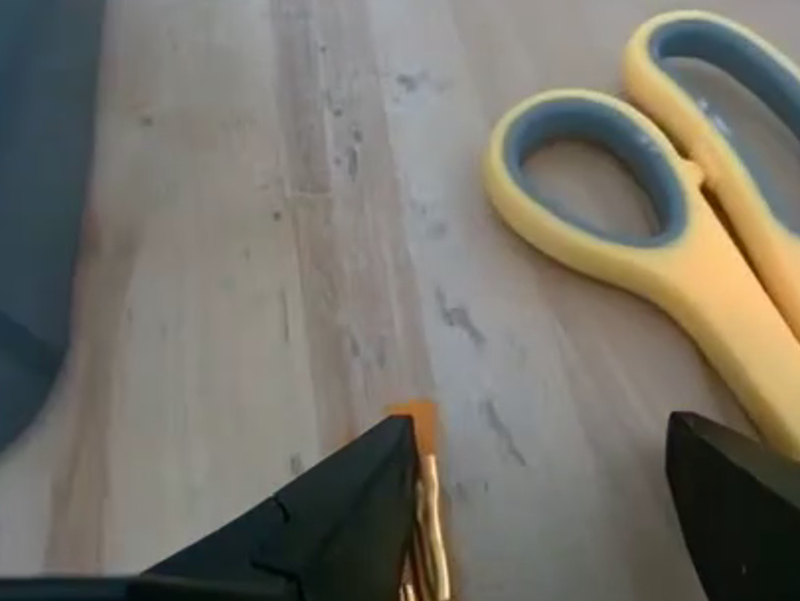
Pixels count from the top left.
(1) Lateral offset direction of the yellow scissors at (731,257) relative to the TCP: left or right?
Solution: right
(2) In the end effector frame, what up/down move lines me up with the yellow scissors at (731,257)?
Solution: 1.1 inches up
